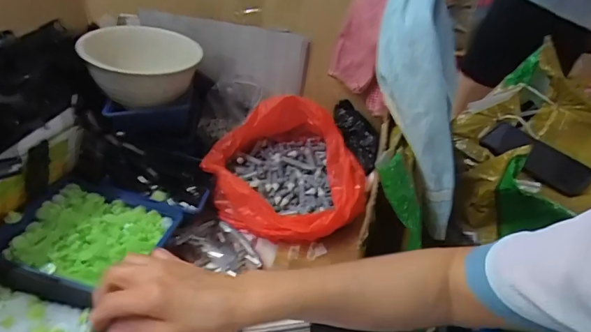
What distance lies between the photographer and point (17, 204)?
0.458 m

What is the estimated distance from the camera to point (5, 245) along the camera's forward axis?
0.439 metres

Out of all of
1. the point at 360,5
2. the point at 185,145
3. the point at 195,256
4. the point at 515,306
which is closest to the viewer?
the point at 515,306

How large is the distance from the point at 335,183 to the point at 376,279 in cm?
27.0

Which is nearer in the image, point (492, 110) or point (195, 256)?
point (195, 256)

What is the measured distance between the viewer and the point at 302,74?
717 millimetres

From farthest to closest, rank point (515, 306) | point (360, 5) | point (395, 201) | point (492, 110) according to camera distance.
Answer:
point (492, 110) > point (360, 5) > point (395, 201) > point (515, 306)

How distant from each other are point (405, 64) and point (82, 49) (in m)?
0.441

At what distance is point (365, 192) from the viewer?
0.612 m

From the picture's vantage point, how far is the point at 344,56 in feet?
1.997

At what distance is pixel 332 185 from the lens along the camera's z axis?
0.613 m

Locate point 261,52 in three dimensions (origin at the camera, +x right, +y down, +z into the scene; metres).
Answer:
(-0.057, -0.190, 0.680)

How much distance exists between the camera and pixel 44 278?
0.408 meters

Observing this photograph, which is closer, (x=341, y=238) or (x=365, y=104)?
(x=341, y=238)

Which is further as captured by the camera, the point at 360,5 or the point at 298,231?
the point at 360,5

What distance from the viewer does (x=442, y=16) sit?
0.509 m

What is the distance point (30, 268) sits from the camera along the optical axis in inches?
16.47

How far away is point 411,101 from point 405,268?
23.3 centimetres

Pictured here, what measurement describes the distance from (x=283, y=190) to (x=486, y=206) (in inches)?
11.57

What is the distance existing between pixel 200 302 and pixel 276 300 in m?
0.060

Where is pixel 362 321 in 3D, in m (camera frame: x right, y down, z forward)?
(0.060, 0.138, 0.360)

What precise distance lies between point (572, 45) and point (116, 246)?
154.6 cm

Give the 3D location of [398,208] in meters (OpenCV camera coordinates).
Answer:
(0.123, 0.051, 0.487)
